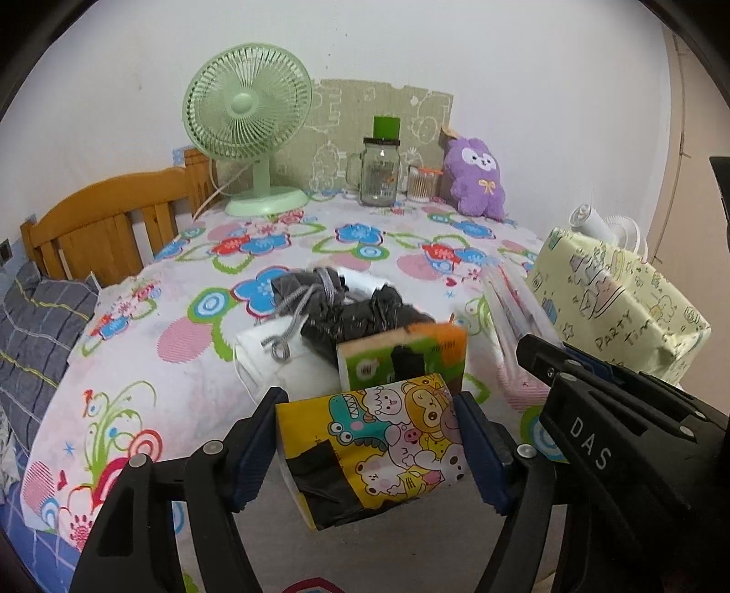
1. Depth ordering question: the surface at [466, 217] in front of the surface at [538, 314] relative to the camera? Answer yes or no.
No.
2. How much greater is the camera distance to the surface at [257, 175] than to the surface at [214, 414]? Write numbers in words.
Thirty-one centimetres.
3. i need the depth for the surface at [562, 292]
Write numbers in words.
Twenty centimetres.
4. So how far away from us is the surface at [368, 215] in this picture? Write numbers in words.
Forty-eight centimetres.
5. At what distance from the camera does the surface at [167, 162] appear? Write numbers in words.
Forty-nine centimetres.
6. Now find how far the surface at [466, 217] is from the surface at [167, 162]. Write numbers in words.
Seventy-three centimetres.
